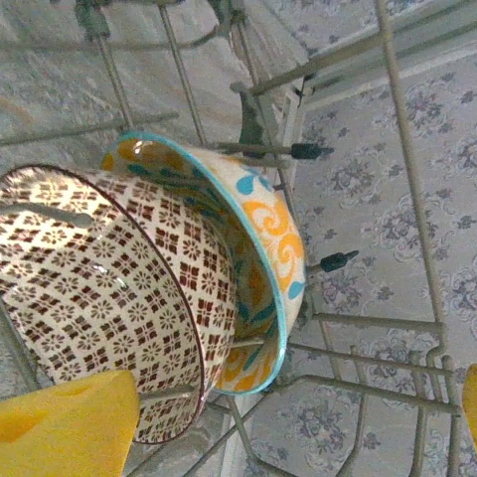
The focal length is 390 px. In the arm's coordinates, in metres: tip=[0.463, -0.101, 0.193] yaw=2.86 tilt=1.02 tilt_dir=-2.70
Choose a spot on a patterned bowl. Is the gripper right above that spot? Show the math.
Patterned bowl: at (132, 292)
Going straight down, the gripper lands at: (70, 347)
Offset right in the picture ≈ 0.022 m
Offset up in the picture ≈ 0.026 m
Picture right, in the arm's axes = (cos(yaw), sin(yaw)) = (cos(2.86), sin(2.86)) = (-0.961, 0.278)
Picture up, in the arm's axes = (-sin(yaw), cos(yaw)) = (-0.278, -0.961)
Move = offset right × picture right + offset up × picture up = 0.022 × (-0.961, 0.278) + 0.026 × (-0.278, -0.961) = (-0.028, -0.019) m
Goal = tip + move = (0.463, -0.101) + (-0.028, -0.019) = (0.435, -0.120) m
Distance to move = √((-0.028)² + (-0.019)²) = 0.034 m
Lined up (within 0.02 m)? 0.034 ≥ 0.02, so no
